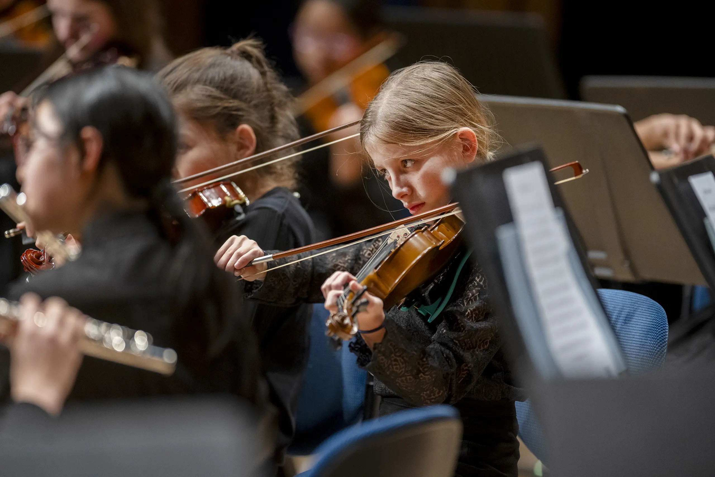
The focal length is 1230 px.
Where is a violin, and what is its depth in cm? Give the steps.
Position in the image: (398, 258)
Edge pixels: (327, 321), (578, 164)
Apparent size = sqrt((578 - 327)**2 + (321 - 164)**2) = 296 px
Actual size ~ 46.1 cm
Depth = focal length * actual size / apparent size = 1230 * 46.1 / 296 = 191.6 cm
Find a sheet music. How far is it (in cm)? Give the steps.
Position in the image: (556, 277)
Edge pixels: (517, 166), (590, 376)
Apparent size = sqrt((590 - 517)**2 + (376 - 166)**2) = 222 px
Actual size ~ 26.9 cm
Depth = focal length * actual size / apparent size = 1230 * 26.9 / 222 = 149.0 cm
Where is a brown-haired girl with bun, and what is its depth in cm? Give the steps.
Position in the image: (273, 214)
Edge pixels: (216, 48), (279, 457)
Apparent size = sqrt((279 - 216)**2 + (457 - 48)**2) = 414 px
Actual size ~ 76.1 cm
Depth = focal length * actual size / apparent size = 1230 * 76.1 / 414 = 226.1 cm
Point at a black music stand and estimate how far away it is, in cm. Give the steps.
Position in the image: (523, 286)
Edge pixels: (484, 164), (581, 376)
Apparent size = sqrt((581 - 484)**2 + (376 - 164)**2) = 233 px
Actual size ~ 28.2 cm
Depth = focal length * actual size / apparent size = 1230 * 28.2 / 233 = 148.9 cm
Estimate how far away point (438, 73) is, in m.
2.03
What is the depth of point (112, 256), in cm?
152.5
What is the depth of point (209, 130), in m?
2.27
